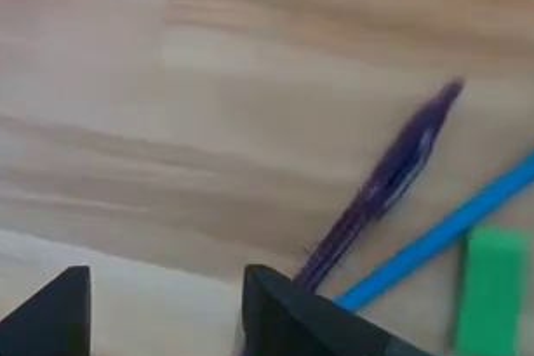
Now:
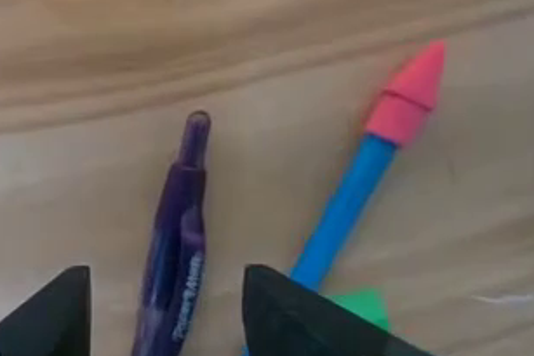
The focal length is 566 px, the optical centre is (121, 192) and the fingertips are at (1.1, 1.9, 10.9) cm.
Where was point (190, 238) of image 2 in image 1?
[425, 146]
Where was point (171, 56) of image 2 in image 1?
[453, 41]
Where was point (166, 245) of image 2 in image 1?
[401, 148]
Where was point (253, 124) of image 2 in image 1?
[491, 101]
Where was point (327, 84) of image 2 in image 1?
out of view
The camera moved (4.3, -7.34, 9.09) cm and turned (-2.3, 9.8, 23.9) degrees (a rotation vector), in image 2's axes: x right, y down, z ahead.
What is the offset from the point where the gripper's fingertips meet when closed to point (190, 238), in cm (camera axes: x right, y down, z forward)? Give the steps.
In image 1: (425, 146)
Lens distortion: small
Without the rotation = (425, 146) rotated by (2.3, -9.8, -23.9) degrees = (269, 34)
Shift in y = 34 - 238 = -204 px
Pixels from centre = 34 - 192 = -158 px
Depth = (focal length * move down - pixels from centre * move ahead) / shift = (566 * (-7.34) - (-158) * 9.09) / (-204) = (-4154.44 - (-1436.22)) / (-204) = -2718.22 / (-204) = 13.3 cm
Right of the camera = (x - centre x) * depth / focal length = (190 - 121) * 13.3 / 566 = 1.6 cm
Down from the camera = (y - centre y) * depth / focal length = (238 - 192) * 13.3 / 566 = 1.1 cm
Offset = (right, down, depth) - fingertips = (1.6, 1.1, 13.3) - (1.1, 1.9, 10.9) = (0.5, -0.8, 2.4) cm
Between the fingers? no
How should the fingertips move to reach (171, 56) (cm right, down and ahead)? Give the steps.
In image 1: (453, 41)
Lens distortion: small
Without the rotation = (453, 41) rotated by (2.3, -9.8, -23.9) degrees = (254, -68)
Shift in y = -68 - 56 = -124 px
Pixels from centre = -68 - 192 = -260 px
Depth = (focal length * move down - pixels from centre * move ahead) / shift = (566 * (-7.34) - (-260) * 9.09) / (-124) = (-4154.44 - (-2363.4)) / (-124) = -1791.04 / (-124) = 14.4 cm
Right of the camera = (x - centre x) * depth / focal length = (171 - 121) * 14.4 / 566 = 1.3 cm
Down from the camera = (y - centre y) * depth / focal length = (56 - 192) * 14.4 / 566 = -3.5 cm
Offset = (right, down, depth) - fingertips = (1.3, -3.5, 14.4) - (1.1, 1.9, 10.9) = (0.2, -5.4, 3.5) cm
Between the fingers? no
